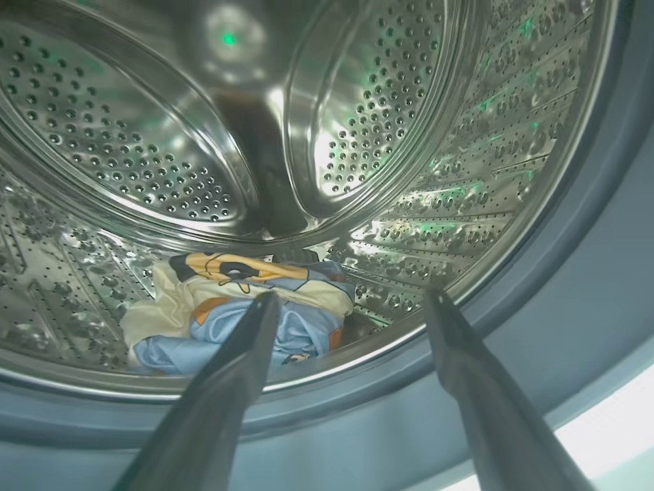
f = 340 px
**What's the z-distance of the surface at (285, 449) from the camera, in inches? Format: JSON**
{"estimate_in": 8.2}

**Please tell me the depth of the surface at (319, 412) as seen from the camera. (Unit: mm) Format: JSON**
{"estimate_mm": 222}

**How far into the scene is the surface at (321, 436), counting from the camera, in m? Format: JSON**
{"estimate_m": 0.212}

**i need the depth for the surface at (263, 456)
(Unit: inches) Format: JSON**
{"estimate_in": 8.0}

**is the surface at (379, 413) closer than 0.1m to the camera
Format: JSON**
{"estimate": false}

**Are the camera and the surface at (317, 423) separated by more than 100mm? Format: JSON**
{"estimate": true}

